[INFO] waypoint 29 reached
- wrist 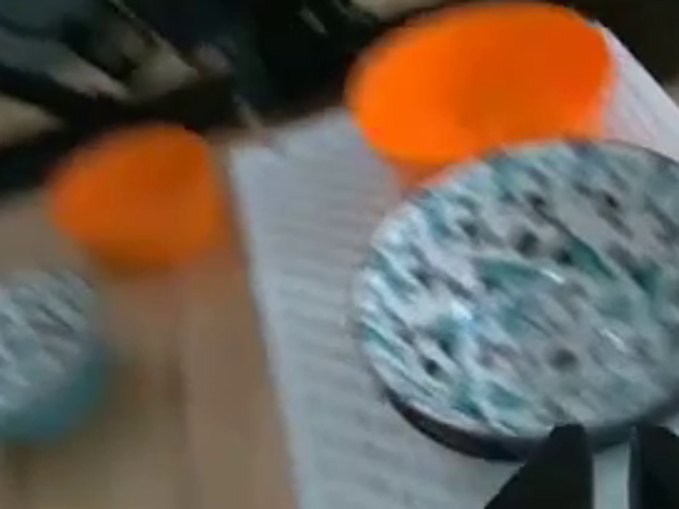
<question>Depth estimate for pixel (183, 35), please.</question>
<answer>It's roughly 499 mm from the lens.</answer>
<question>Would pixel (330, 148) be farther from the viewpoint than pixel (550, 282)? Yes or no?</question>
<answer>Yes</answer>
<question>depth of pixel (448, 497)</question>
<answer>Somewhere near 273 mm.</answer>
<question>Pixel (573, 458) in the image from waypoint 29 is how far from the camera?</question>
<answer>The depth is 87 mm.</answer>
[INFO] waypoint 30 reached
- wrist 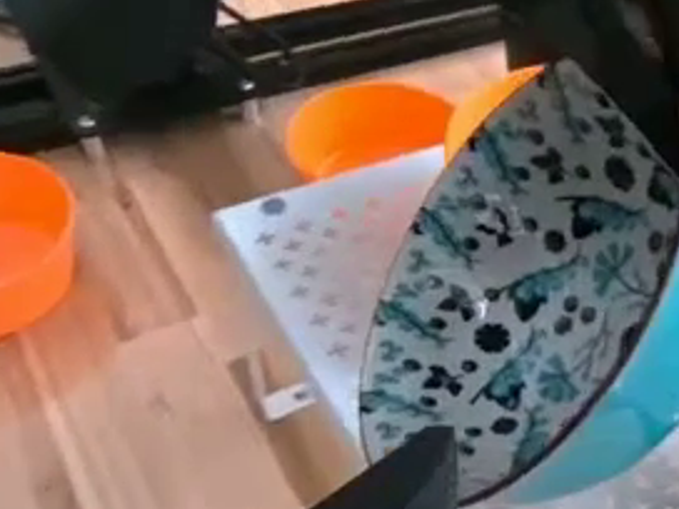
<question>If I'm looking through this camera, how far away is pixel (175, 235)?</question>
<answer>549 mm from the camera.</answer>
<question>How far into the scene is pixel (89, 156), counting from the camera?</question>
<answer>Its depth is about 606 mm.</answer>
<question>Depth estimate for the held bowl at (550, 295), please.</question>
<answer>It's roughly 226 mm from the lens.</answer>
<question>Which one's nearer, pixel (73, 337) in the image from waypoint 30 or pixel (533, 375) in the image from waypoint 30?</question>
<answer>Pixel (533, 375) in the image from waypoint 30 is closest.</answer>
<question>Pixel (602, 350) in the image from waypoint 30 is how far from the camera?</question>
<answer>Pixel (602, 350) in the image from waypoint 30 sits about 200 mm away.</answer>
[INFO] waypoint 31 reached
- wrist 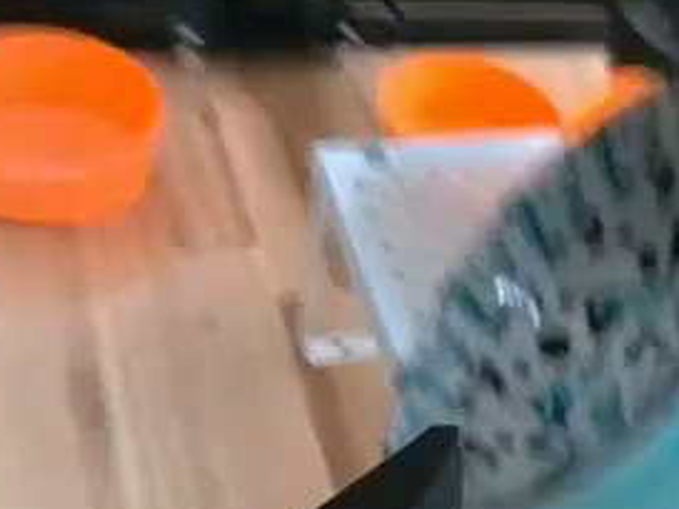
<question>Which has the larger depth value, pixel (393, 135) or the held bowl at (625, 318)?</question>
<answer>Pixel (393, 135), I'd say.</answer>
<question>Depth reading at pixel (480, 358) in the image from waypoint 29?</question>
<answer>251 mm.</answer>
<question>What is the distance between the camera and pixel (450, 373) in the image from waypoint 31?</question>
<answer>About 215 mm.</answer>
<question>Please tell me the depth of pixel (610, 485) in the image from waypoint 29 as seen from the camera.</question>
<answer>254 mm from the camera.</answer>
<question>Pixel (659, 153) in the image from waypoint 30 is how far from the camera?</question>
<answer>The camera is 171 mm from pixel (659, 153) in the image from waypoint 30.</answer>
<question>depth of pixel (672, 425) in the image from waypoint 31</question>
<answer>It's 126 mm away.</answer>
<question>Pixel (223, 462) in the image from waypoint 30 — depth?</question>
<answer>Looks like 427 mm.</answer>
